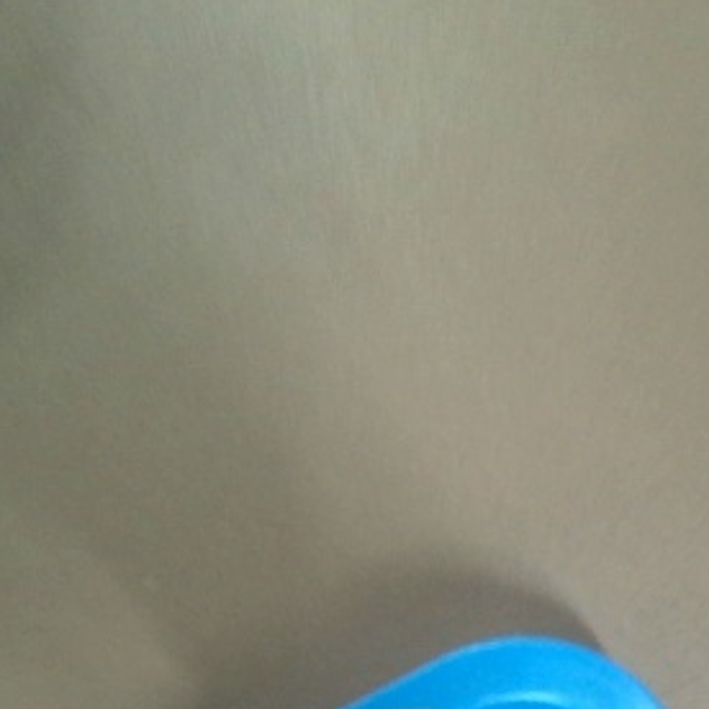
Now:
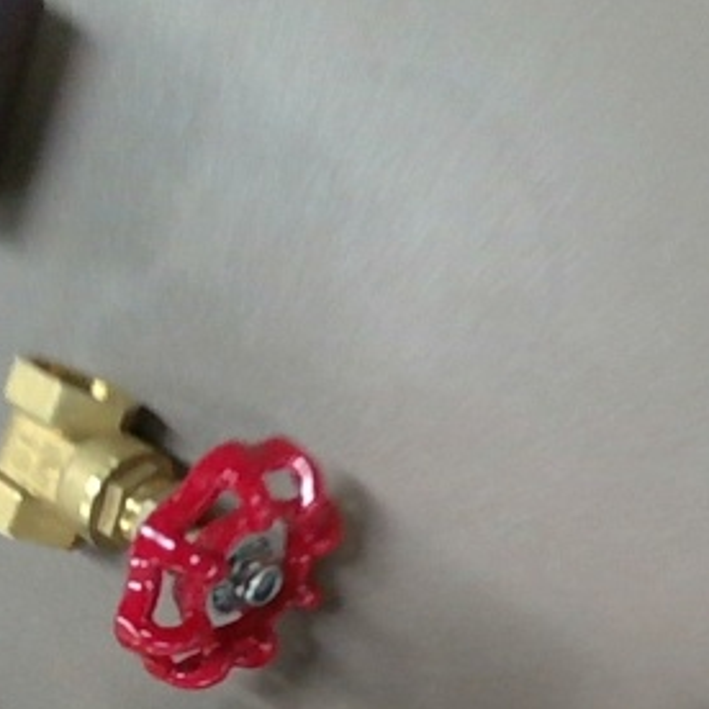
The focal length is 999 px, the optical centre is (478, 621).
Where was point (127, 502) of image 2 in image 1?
out of view
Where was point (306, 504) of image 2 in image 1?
out of view
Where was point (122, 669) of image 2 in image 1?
out of view
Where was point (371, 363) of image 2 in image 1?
out of view
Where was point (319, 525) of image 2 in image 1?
out of view
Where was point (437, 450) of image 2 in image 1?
out of view
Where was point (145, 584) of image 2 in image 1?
out of view
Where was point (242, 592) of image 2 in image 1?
out of view
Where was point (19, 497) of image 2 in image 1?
out of view
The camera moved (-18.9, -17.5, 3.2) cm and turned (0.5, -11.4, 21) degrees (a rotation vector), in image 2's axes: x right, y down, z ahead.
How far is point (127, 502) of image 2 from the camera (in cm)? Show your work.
Match in image 1: out of view, so can't triangulate
Depth: about 19.5 cm
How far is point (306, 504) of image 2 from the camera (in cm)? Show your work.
Match in image 1: out of view, so can't triangulate
Depth: about 19.0 cm
